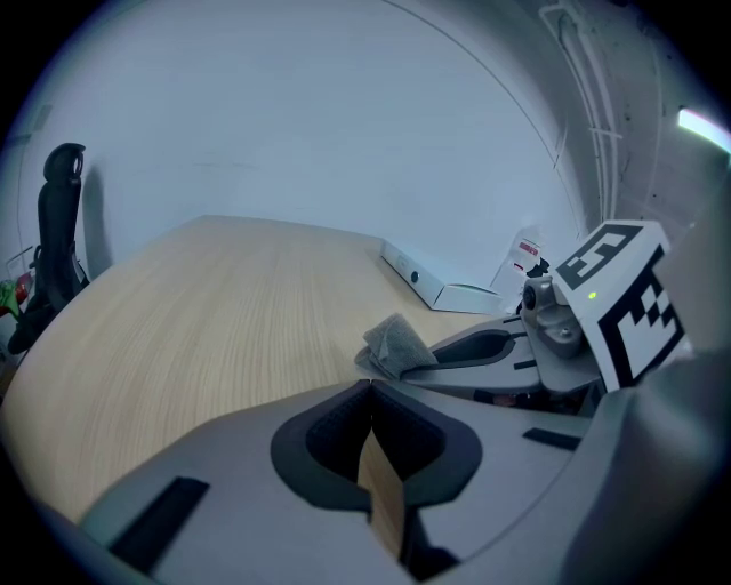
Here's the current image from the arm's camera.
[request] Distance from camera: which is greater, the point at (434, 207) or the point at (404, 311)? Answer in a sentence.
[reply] The point at (434, 207) sits farther back.
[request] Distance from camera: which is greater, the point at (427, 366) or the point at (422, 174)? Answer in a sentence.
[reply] The point at (422, 174) sits farther back.
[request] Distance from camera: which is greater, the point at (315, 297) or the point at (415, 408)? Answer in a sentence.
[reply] The point at (315, 297) sits farther back.
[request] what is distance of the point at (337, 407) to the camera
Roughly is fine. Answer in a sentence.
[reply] The point at (337, 407) sits about 0.07m away.
